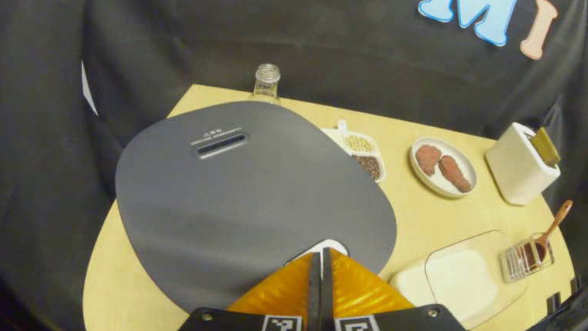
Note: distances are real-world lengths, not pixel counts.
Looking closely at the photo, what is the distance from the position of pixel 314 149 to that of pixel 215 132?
10.3cm

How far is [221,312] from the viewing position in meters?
0.08

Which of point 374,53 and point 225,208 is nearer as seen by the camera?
point 225,208

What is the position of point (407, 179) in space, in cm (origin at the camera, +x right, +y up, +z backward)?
(26.7, -4.3, -54.1)

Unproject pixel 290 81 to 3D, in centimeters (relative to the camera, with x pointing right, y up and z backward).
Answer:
(-1.2, 26.6, -65.9)

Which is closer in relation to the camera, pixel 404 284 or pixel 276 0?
pixel 404 284

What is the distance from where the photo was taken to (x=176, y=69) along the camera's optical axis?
612 mm

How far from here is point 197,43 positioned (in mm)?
556

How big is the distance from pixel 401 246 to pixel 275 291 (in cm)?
38.9

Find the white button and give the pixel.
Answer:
(324, 247)

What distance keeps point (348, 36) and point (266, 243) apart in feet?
1.97

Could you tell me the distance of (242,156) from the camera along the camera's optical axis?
8.92 inches

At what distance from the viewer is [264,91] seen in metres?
0.40

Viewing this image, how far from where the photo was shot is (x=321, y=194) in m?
0.21

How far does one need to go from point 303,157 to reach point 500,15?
0.83 m

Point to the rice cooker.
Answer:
(242,200)

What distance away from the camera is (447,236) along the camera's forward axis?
43.6 cm

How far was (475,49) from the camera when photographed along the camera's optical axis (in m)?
0.54

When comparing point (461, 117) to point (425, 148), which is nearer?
point (425, 148)
